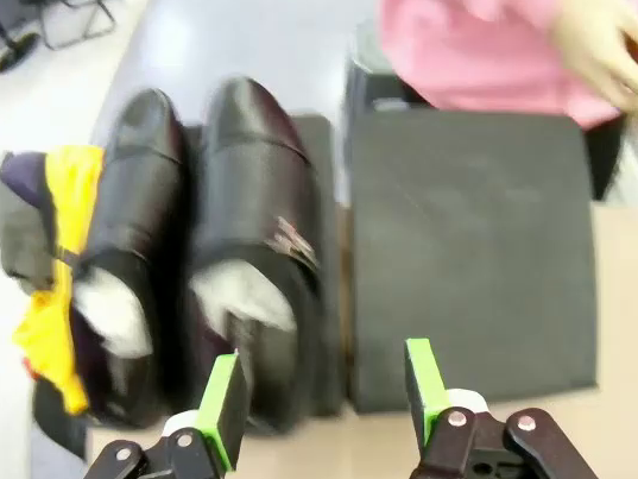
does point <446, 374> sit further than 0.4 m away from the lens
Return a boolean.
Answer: False
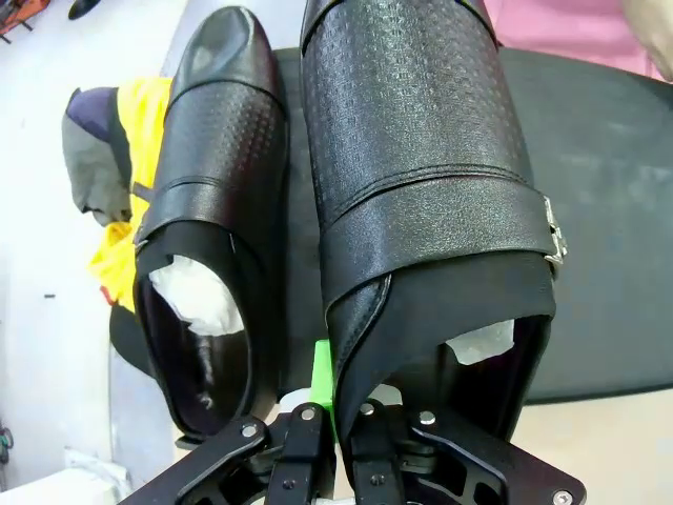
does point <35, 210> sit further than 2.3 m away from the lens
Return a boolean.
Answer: False
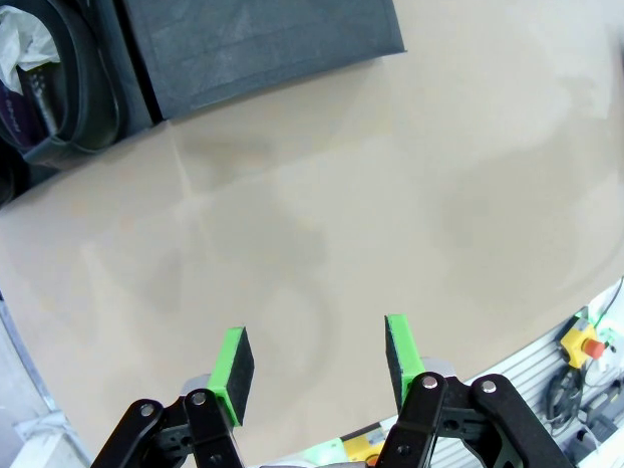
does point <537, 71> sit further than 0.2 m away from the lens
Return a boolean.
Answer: True
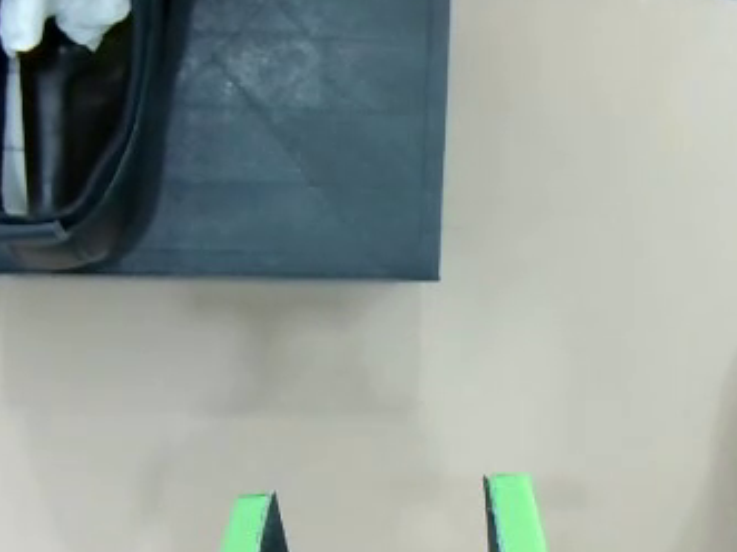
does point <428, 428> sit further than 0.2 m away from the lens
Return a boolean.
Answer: True
